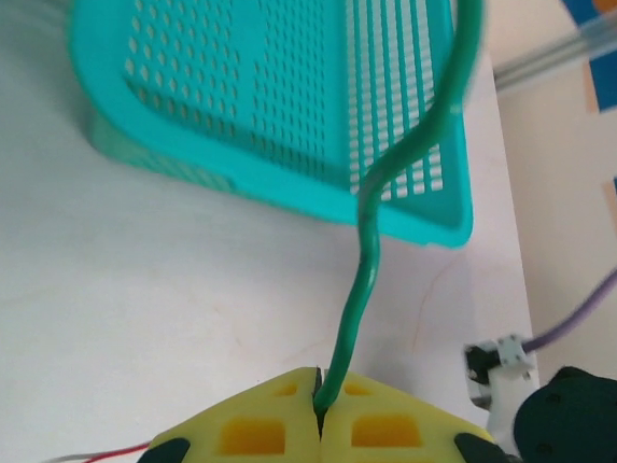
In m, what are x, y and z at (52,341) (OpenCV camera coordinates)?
(-0.120, 0.052, 0.199)

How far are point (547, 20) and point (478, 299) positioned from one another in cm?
46.9

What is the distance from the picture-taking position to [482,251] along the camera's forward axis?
0.549m

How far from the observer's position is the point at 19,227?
19.9cm

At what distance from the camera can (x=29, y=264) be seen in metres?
0.199

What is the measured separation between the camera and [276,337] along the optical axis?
290 mm

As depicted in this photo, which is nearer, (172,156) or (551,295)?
(172,156)

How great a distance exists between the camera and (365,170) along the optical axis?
34.7cm

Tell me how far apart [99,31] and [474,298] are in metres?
0.479

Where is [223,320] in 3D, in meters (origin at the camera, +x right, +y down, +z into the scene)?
(-0.053, 0.055, 0.264)

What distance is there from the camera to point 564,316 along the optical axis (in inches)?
25.53

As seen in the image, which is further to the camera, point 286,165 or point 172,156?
point 286,165

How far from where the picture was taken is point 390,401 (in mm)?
75

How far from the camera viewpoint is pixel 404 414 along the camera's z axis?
0.232ft

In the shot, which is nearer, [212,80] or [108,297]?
[108,297]

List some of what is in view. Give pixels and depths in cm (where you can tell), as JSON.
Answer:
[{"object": "teal basket", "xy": [240, 82], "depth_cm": 30.8}, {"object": "dark green cable", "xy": [364, 257]}]

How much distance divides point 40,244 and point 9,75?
0.085 metres

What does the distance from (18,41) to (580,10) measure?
74.1cm
